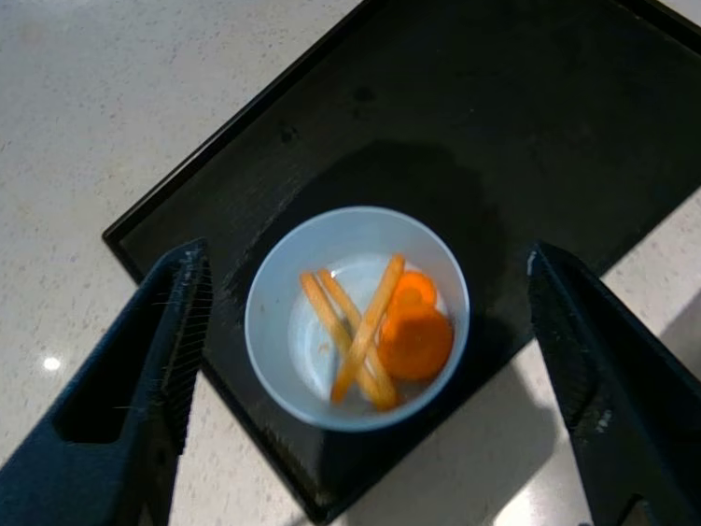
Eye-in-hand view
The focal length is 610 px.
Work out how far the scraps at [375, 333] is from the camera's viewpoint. ~34.8 cm.
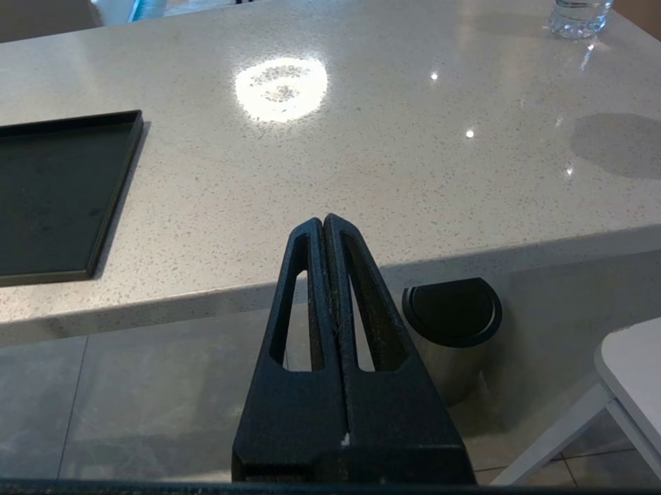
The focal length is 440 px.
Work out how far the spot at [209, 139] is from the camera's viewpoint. ~48.9 cm.
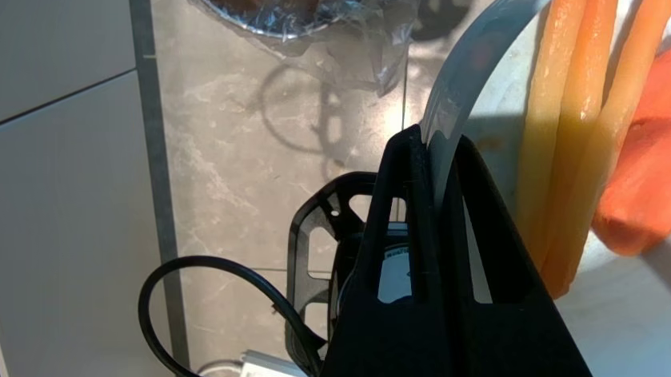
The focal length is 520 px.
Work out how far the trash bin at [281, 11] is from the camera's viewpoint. ~47.0 cm.
